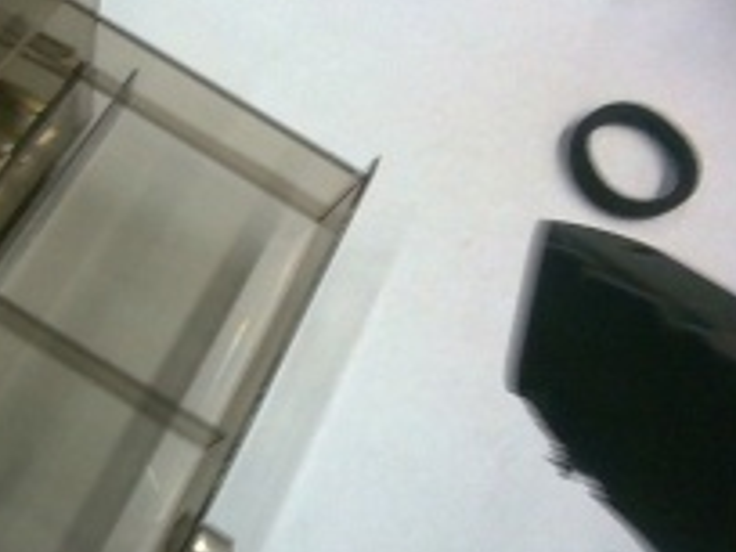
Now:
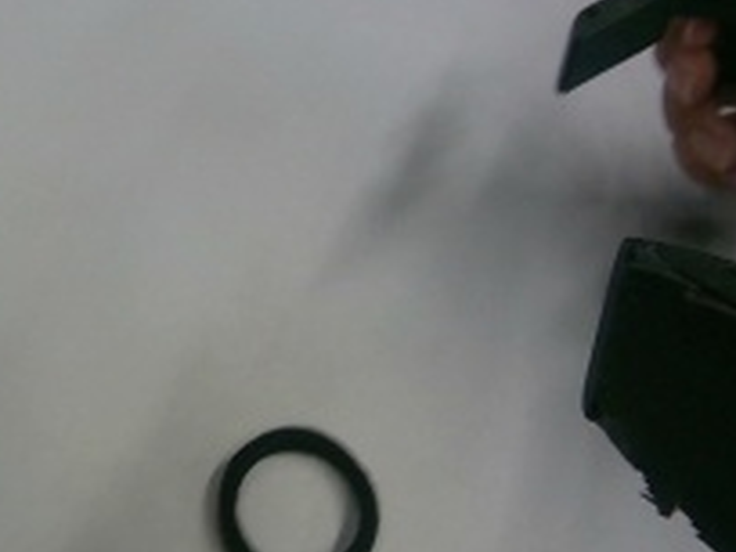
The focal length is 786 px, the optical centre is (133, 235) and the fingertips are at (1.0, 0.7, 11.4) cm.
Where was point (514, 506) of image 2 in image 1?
out of view
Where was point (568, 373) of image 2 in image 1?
out of view
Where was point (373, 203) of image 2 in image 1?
out of view
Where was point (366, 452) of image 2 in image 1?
[682, 123]
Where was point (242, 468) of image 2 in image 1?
[586, 133]
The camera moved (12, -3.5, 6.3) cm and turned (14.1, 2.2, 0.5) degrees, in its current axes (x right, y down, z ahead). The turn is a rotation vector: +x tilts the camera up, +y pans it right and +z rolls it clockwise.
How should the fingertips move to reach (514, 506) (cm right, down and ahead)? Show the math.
Same point in image 1: out of view, so can't triangulate
Depth by eye ≈ 22.8 cm
Right of the camera = (x − centre x) × depth ÷ focal length = (514 − 133) × 22.8 ÷ 786 = 11.1 cm
Down from the camera = (y − centre y) × depth ÷ focal length = (506 − 235) × 22.8 ÷ 786 = 7.9 cm
Offset = (right, down, depth) − fingertips = (11.1, 7.9, 22.8) − (1.0, 0.7, 11.4) = (10.1, 7.2, 11.4) cm
Would closing now pinch that exact spot? no
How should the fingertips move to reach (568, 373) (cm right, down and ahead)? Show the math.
Same point in image 1: out of view, so can't triangulate
Depth by eye ≈ 26.1 cm
Right of the camera ≈ 14.6 cm
Down from the camera ≈ 4.6 cm
Offset = (right, down, depth) − fingertips = (14.6, 4.6, 26.1) − (1.0, 0.7, 11.4) = (13.6, 3.9, 14.7) cm
Would closing now pinch that exact spot? no
